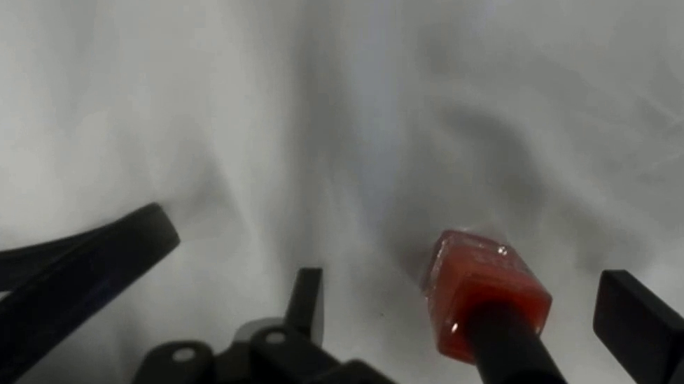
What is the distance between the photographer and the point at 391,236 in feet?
0.604

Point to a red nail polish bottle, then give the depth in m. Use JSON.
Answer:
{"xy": [484, 286], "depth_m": 0.143}

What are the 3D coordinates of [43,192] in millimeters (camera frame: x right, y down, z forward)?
(-106, 0, 188)

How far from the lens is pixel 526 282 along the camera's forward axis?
0.477 ft

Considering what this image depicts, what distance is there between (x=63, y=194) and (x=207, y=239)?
53mm

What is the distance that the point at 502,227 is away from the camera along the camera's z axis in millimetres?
181

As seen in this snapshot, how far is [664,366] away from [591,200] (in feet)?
0.227

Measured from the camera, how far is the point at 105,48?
0.577 feet

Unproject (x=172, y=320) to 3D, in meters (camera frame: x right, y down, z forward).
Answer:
(-0.064, 0.049, 0.197)

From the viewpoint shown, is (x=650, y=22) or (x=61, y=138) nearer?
(x=650, y=22)

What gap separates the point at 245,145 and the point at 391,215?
5.6 cm

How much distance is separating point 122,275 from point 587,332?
162mm

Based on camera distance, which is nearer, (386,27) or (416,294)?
(386,27)

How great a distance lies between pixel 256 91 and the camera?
0.175 m

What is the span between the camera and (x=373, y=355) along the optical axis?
19.5 centimetres

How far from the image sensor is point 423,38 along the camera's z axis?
16.8 centimetres

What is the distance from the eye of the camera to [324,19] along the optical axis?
169 millimetres
